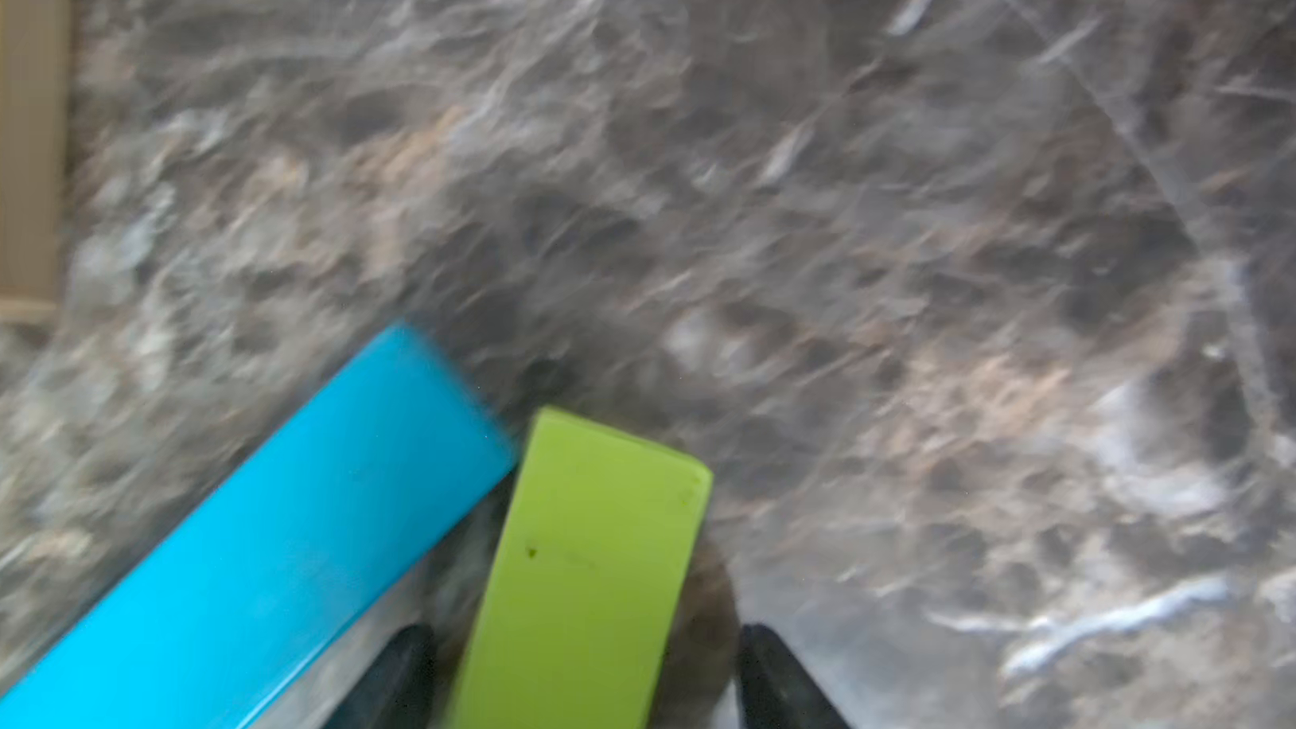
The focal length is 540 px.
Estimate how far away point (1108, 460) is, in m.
0.11
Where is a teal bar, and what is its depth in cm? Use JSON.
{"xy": [255, 579], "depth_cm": 8.5}
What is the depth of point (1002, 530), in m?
0.10
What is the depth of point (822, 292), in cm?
10.4
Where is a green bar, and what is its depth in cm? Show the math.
Location: (584, 579)
Endpoints: (482, 602), (662, 659)
Apparent size = √((662 − 482)² + (659 − 602)²) = 189 px
Physical size ≈ 2.9 cm
Distance from the camera = focal length × physical size ÷ apparent size = 540 × 2.9 ÷ 189 = 8.3 cm
